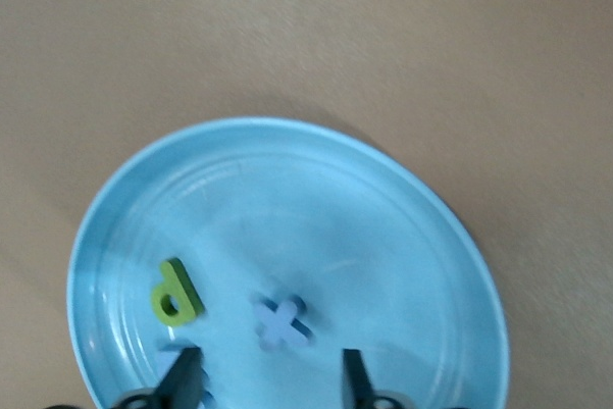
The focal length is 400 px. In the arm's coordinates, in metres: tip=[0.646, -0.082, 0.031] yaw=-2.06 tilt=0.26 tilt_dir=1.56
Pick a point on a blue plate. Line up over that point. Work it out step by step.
Blue plate: pixel (274, 208)
Going straight down, the gripper lands at: (287, 347)
Error right in the image ~ -0.004 m
Error up in the image ~ 0.069 m
Image right, in the arm's axes = (cos(yaw), sin(yaw)) = (cos(-2.06), sin(-2.06)) = (-0.470, -0.883)
Image up, in the arm's axes = (-sin(yaw), cos(yaw)) = (0.883, -0.470)
Move = error right * image right + error up * image up = -0.004 * (-0.470, -0.883) + 0.069 * (0.883, -0.470) = (0.063, -0.029) m
New position = tip + move = (0.646, -0.082) + (0.063, -0.029) = (0.709, -0.111) m
Length of the move = sqrt(0.063**2 + (-0.029)**2) = 0.069 m
Lined up to begin with (within 0.02 m)? 0.069 >= 0.02, so no
